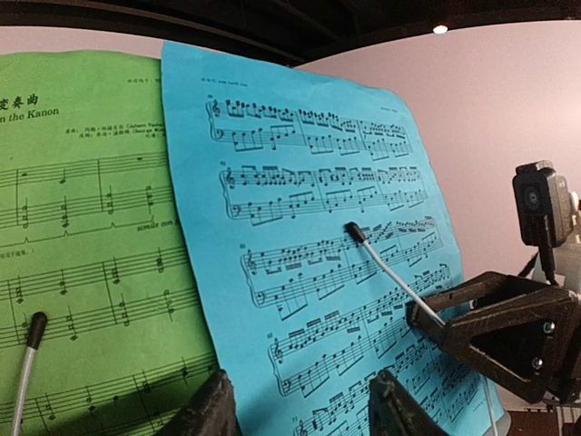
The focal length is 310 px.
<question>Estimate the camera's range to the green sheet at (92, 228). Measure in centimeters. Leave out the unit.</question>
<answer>9.7</answer>
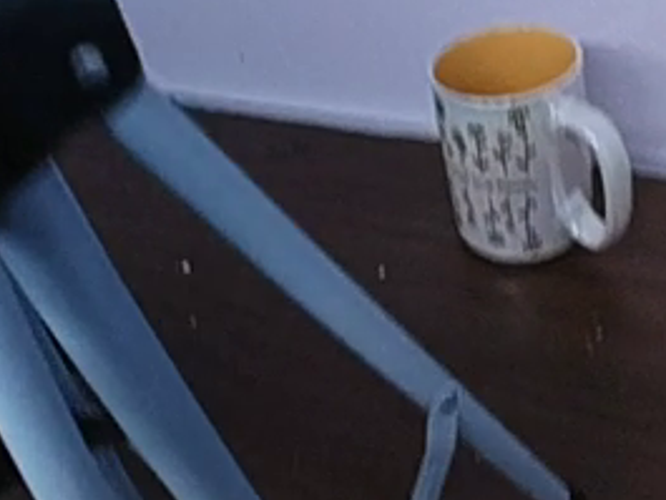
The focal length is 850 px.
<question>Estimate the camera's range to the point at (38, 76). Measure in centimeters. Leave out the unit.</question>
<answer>13.5</answer>
